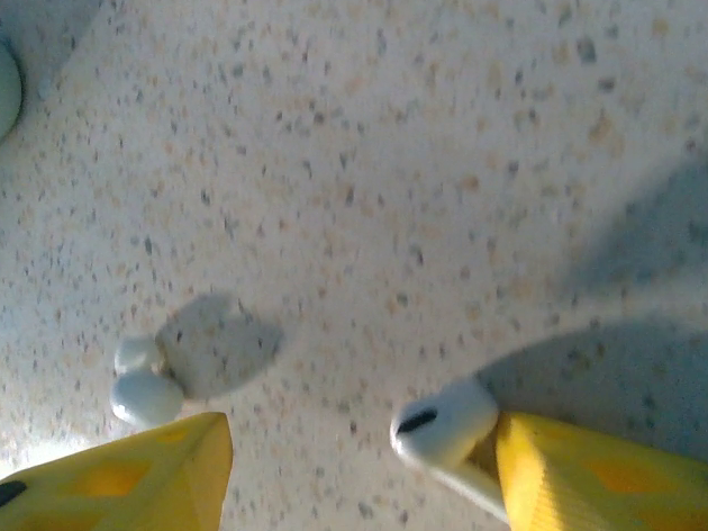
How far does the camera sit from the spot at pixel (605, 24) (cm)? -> 8.3 centimeters
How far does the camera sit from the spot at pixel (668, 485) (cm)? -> 6.2 centimeters
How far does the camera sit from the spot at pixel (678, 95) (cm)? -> 7.9 centimeters
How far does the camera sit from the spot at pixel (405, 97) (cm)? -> 10.0 centimeters
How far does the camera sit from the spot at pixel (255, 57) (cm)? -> 11.5 centimeters
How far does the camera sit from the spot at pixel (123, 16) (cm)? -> 13.4 centimeters
